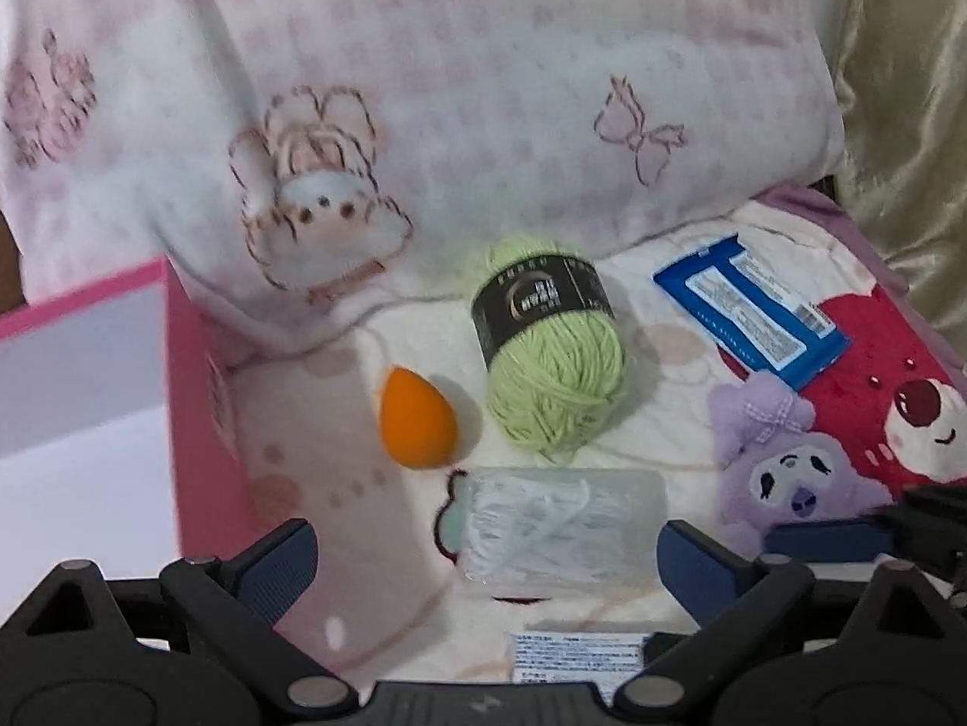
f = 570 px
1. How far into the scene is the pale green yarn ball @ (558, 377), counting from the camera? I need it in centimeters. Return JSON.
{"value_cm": 25.1}
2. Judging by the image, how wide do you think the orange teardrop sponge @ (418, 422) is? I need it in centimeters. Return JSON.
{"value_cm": 3.7}
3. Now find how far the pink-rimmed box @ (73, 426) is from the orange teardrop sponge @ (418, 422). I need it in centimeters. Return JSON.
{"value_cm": 21.8}
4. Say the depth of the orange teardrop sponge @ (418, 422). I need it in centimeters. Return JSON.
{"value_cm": 26.8}
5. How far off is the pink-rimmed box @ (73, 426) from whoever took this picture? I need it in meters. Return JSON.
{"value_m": 0.281}
